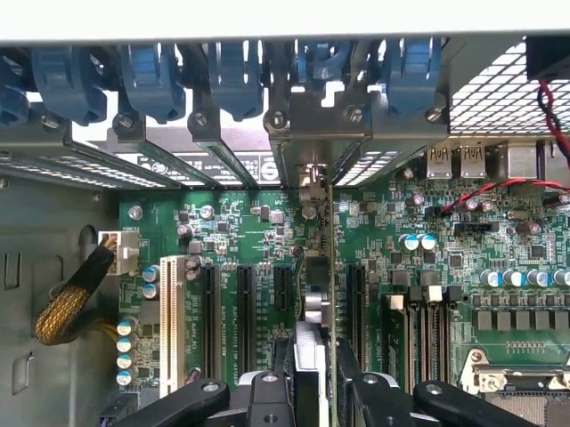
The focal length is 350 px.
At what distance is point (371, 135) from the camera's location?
0.302 ft

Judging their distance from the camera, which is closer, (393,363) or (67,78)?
(67,78)

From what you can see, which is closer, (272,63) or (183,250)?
(272,63)

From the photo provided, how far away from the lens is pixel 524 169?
0.561 feet

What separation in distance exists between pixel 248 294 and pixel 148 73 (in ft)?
0.468

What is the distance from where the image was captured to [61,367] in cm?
16.3

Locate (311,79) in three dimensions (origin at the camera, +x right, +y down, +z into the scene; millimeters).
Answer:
(7, -35, 88)

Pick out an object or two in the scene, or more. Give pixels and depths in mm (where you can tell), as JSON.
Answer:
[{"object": "green motherboard", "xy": [259, 240], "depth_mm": 202}, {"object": "gpu", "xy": [327, 268]}]

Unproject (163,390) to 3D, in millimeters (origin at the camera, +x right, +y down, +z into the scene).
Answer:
(-65, 93, 187)

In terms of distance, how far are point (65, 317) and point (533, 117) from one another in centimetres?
20.1

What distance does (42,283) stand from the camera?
0.153m

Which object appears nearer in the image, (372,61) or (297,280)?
(372,61)

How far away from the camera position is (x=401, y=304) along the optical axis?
17.8cm

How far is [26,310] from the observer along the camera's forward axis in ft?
0.470

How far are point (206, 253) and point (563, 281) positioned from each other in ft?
0.657

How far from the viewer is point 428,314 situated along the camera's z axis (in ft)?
0.632

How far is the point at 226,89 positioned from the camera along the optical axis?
0.080 meters
